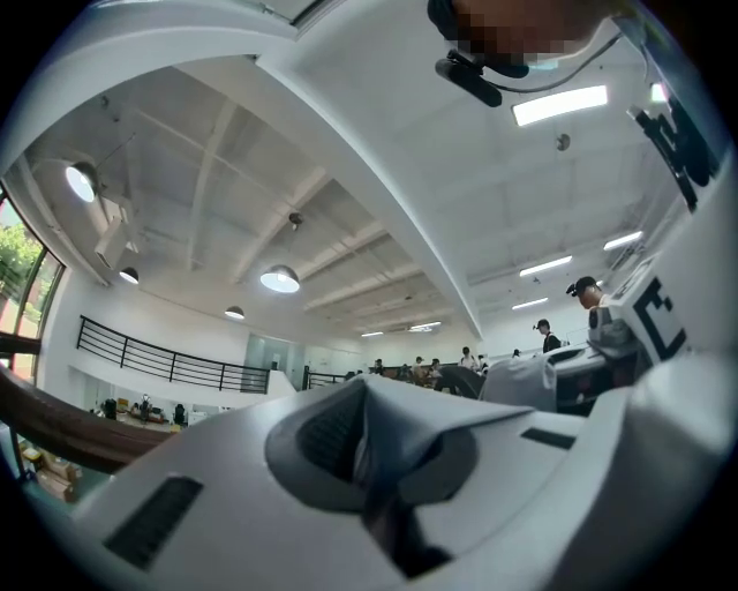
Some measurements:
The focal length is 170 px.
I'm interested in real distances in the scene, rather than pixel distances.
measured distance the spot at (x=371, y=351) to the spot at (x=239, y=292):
5.52 m.
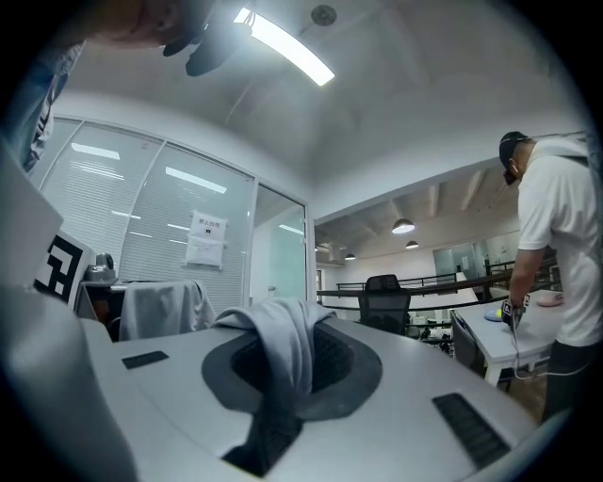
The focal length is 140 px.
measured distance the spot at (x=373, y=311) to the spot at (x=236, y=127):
2.85 m.
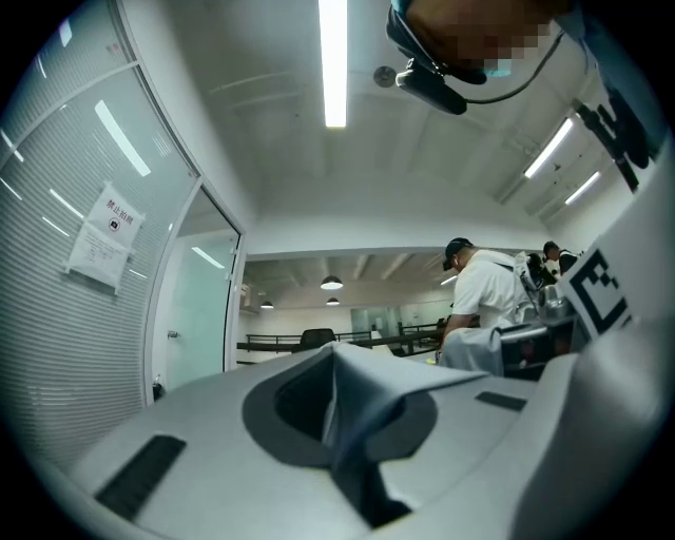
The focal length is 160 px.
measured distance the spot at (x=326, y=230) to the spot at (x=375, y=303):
5.37 m.
